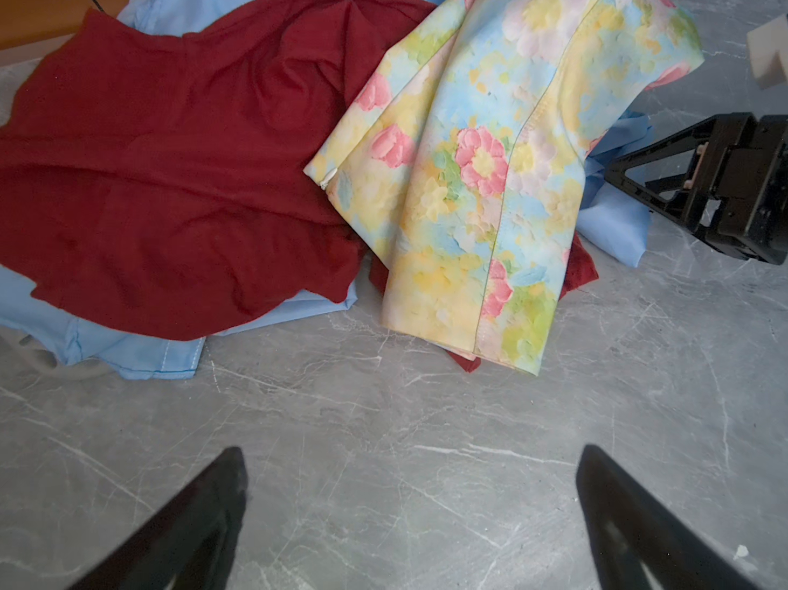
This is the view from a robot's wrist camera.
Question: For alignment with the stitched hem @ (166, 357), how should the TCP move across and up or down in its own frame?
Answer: left by 0.171 m and down by 0.083 m

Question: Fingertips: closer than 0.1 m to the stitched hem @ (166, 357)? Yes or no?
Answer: no

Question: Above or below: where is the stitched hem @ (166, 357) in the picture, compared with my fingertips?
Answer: above

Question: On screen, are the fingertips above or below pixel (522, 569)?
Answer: above

